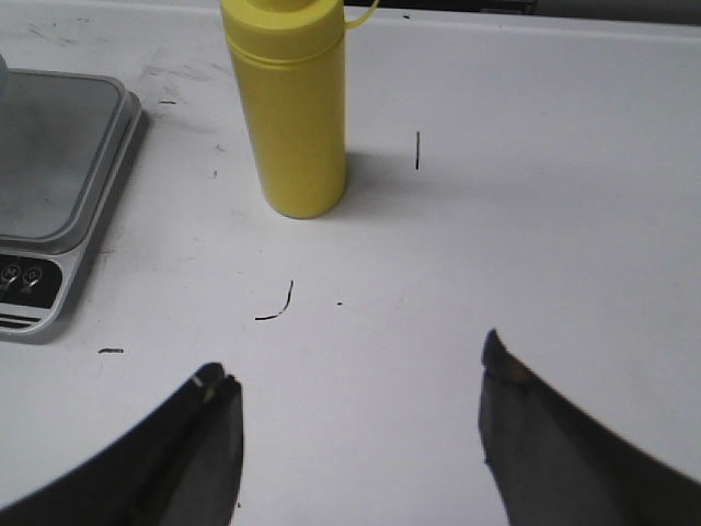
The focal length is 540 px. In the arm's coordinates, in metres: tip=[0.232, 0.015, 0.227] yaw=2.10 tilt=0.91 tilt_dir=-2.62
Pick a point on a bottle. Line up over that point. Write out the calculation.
Bottle: pixel (286, 43)
Where the gripper would land: (361, 510)
Offset right in the picture ≈ -0.031 m
Offset up in the picture ≈ 0.185 m
Picture right, in the arm's axes = (cos(yaw), sin(yaw)) = (cos(2.10), sin(2.10)) = (-0.505, 0.863)
Picture up, in the arm's axes = (-sin(yaw), cos(yaw)) = (-0.863, -0.505)
Move = offset right · picture right + offset up · picture up = -0.031 · (-0.505, 0.863) + 0.185 · (-0.863, -0.505) = (-0.144, -0.120) m
Target = tip + move = (0.232, 0.015) + (-0.144, -0.120) = (0.088, -0.105) m
Length of the move = √((-0.144)² + (-0.120)²) = 0.187 m
Lined up already (within 0.02 m)? 0.187 ≥ 0.02, so no
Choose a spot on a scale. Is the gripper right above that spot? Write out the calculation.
Scale: pixel (71, 128)
Where the gripper would land: (361, 510)
Offset right in the picture ≈ -0.198 m
Offset up in the picture ≈ 0.241 m
Picture right, in the arm's axes = (cos(yaw), sin(yaw)) = (cos(2.10), sin(2.10)) = (-0.505, 0.863)
Picture up, in the arm's axes = (-sin(yaw), cos(yaw)) = (-0.863, -0.505)
Move = offset right · picture right + offset up · picture up = -0.198 · (-0.505, 0.863) + 0.241 · (-0.863, -0.505) = (-0.108, -0.293) m
Target = tip + move = (0.232, 0.015) + (-0.108, -0.293) = (0.124, -0.278) m
Length of the move = √((-0.108)² + (-0.293)²) = 0.312 m
Lined up (within 0.02 m)? 0.312 ≥ 0.02, so no
